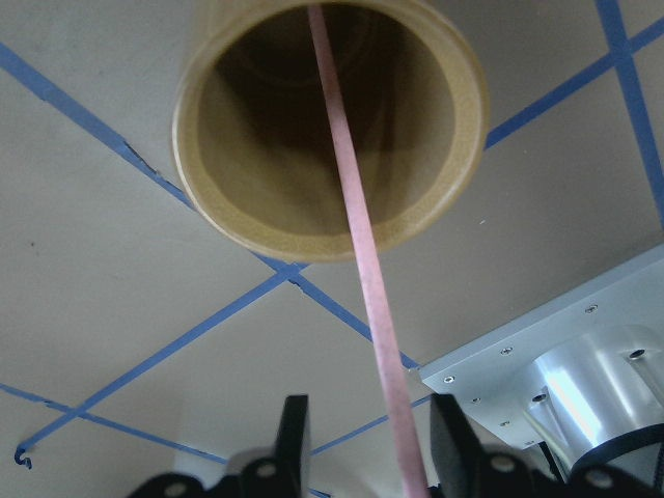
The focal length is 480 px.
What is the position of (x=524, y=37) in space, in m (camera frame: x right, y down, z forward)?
(0.096, -0.107, 0.246)

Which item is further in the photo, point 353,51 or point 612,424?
point 612,424

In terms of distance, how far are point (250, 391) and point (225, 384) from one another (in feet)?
0.09

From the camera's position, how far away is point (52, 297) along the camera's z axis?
31.9 cm

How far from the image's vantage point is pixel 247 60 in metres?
0.22

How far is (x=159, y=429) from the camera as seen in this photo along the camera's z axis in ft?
1.50

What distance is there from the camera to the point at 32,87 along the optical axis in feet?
0.74

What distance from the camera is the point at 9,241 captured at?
0.927ft

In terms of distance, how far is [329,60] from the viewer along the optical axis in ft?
0.53

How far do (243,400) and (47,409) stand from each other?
0.17 metres

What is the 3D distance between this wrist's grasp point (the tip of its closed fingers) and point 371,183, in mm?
82

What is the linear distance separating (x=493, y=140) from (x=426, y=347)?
8.36 inches

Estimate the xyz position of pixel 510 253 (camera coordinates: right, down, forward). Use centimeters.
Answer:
(13.0, 0.6, 36.1)

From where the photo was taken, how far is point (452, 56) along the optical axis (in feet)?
0.38

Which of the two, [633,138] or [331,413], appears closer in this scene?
[633,138]

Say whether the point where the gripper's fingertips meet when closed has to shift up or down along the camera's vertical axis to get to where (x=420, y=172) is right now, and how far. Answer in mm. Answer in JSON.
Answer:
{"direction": "up", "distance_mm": 83}

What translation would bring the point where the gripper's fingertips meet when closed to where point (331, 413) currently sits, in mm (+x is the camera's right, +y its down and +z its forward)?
(-18, 111, 330)

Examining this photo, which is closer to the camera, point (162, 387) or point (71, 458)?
point (162, 387)

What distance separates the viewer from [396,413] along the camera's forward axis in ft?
0.44

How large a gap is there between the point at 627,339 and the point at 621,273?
3.19 inches

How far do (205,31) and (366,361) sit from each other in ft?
1.20

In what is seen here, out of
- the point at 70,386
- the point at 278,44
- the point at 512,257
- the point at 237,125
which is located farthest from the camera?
the point at 70,386

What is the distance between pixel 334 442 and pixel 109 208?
0.38 meters

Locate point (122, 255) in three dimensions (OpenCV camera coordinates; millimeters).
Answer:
(-136, 6, 304)

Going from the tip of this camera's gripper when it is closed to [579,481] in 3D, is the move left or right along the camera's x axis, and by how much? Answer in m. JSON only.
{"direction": "right", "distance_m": 0.041}

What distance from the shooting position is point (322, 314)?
14.80 inches

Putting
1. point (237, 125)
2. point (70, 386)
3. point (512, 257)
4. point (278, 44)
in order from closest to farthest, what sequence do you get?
point (237, 125), point (278, 44), point (512, 257), point (70, 386)
